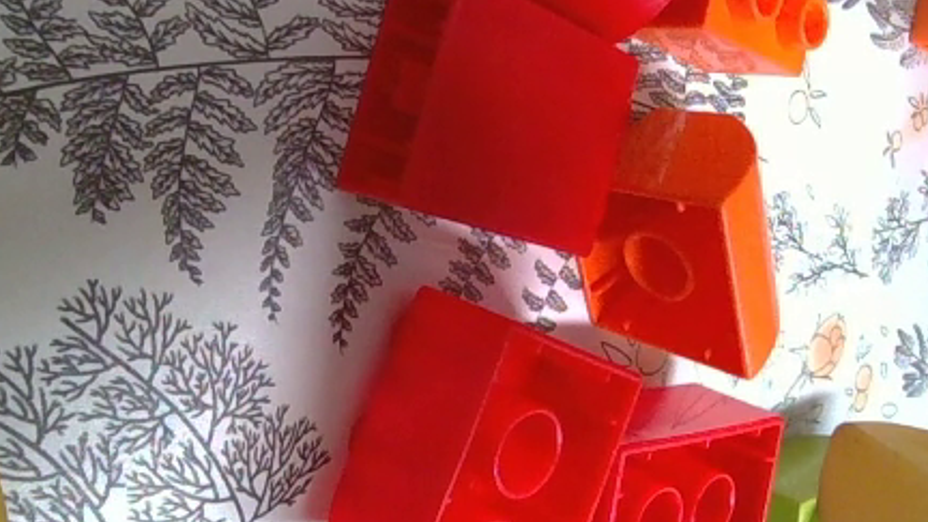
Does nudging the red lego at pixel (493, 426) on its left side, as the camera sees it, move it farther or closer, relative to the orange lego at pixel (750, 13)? closer
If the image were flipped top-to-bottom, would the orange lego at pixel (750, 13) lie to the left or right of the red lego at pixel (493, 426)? right
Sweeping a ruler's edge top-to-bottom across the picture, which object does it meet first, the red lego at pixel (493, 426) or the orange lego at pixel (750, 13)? the orange lego
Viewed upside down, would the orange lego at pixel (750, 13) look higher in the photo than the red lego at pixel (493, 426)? no
